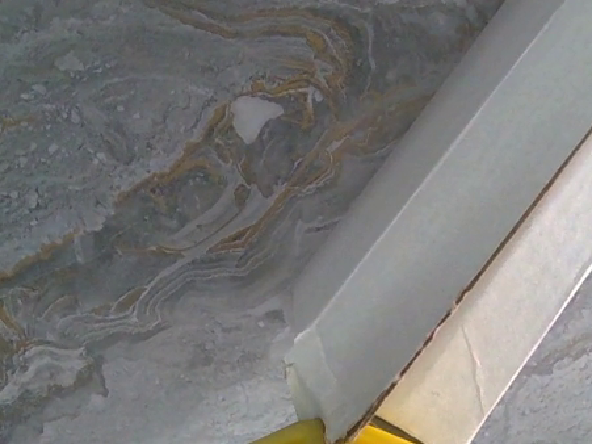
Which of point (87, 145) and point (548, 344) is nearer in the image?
point (87, 145)

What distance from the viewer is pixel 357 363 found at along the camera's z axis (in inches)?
3.29

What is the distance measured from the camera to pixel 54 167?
216 millimetres

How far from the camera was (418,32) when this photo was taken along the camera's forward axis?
8.99 inches

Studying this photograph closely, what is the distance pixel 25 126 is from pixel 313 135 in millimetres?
117

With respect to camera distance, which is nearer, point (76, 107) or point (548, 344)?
point (76, 107)

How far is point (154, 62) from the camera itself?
0.218 m

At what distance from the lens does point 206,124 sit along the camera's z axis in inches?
8.71

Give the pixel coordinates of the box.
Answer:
[470,202]

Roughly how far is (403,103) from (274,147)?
60mm

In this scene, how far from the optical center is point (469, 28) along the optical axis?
0.756ft

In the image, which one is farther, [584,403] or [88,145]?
[584,403]

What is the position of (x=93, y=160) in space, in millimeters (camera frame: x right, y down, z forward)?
(-83, -25, 217)

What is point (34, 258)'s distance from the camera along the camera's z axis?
0.216 meters

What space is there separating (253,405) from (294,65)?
0.150 m

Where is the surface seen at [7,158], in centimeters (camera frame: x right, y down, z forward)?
(-11.7, -2.5, 21.4)

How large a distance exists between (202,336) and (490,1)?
0.195 meters

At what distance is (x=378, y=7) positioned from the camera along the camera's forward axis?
0.742ft
